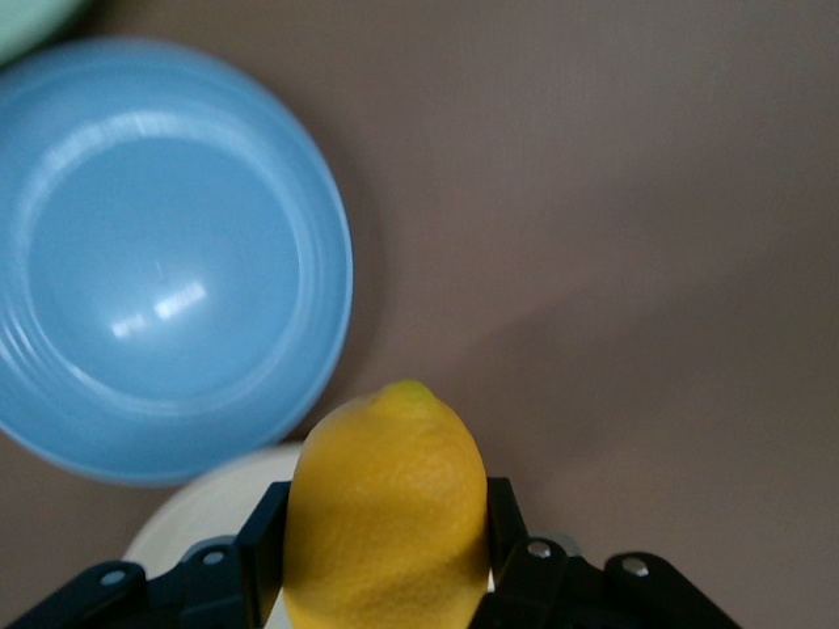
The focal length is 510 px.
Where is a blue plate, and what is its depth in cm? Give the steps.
Pixel: (164, 262)
Edge pixels: (176, 51), (176, 482)
Span in the image = 482 − 51 = 431 px
Actual span ≈ 19.5 cm
Distance = focal length × actual span ÷ span in the image = 510 × 19.5 ÷ 431 = 23.1 cm
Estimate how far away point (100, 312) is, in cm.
24.3
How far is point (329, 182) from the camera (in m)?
0.228
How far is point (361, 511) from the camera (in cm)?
11.9
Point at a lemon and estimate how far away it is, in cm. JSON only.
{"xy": [384, 506], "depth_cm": 11.9}
